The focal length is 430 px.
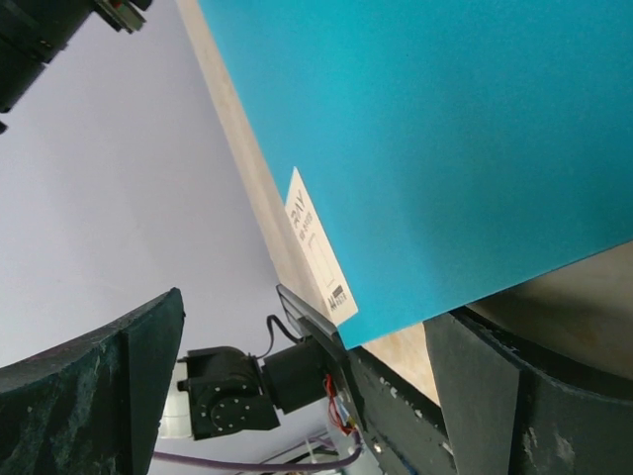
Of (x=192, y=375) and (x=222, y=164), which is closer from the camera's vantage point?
(x=192, y=375)

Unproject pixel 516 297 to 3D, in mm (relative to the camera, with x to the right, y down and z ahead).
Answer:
(54, 16, 115)

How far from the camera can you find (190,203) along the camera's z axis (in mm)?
722

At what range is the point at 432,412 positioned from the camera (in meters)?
0.22

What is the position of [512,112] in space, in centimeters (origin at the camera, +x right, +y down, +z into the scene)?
(4.0, -2.5, 8.7)

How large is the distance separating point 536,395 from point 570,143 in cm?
4.6

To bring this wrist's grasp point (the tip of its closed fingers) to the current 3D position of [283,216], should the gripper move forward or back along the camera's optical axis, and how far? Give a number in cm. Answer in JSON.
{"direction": "forward", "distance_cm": 29.6}

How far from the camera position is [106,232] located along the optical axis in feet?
2.28

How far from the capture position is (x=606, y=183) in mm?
73

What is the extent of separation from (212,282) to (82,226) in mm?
226

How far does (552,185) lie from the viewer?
0.08m

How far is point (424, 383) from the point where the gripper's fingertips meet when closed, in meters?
0.10

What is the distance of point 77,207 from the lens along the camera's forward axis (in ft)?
2.24

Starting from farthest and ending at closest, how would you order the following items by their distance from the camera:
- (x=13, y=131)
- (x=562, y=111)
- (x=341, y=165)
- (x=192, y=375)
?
(x=13, y=131) > (x=192, y=375) > (x=341, y=165) > (x=562, y=111)

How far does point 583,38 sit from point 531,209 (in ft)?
0.11

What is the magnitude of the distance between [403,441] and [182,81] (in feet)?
2.13

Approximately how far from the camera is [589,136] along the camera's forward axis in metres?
0.07

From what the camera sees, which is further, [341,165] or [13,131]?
[13,131]

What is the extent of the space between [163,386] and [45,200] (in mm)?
675

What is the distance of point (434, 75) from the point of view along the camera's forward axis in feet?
0.34

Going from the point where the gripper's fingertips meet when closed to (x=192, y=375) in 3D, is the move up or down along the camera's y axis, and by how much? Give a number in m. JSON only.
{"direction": "down", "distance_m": 0.111}

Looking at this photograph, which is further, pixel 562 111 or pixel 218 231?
pixel 218 231

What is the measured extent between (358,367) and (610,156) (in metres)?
0.29

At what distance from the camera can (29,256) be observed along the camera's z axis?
2.193 ft

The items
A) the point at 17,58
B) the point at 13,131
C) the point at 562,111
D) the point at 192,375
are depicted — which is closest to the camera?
the point at 562,111

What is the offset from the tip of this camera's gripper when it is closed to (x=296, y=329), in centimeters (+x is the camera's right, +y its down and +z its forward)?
(-2.6, 11.7, 50.1)

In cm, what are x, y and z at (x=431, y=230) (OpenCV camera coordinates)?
(3.4, -0.2, 12.8)
